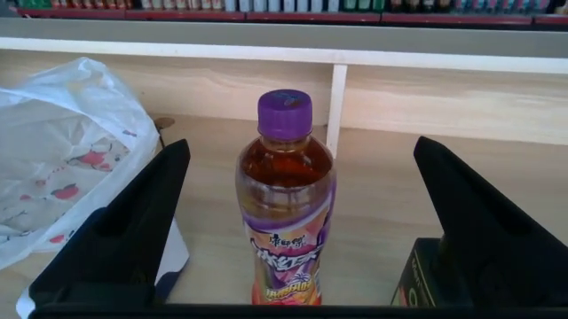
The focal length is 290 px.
[INFO] point (244,163) depth (centimetres): 15
[INFO] point (105,99) depth (centimetres): 39
[INFO] point (105,42) depth (centimetres): 42
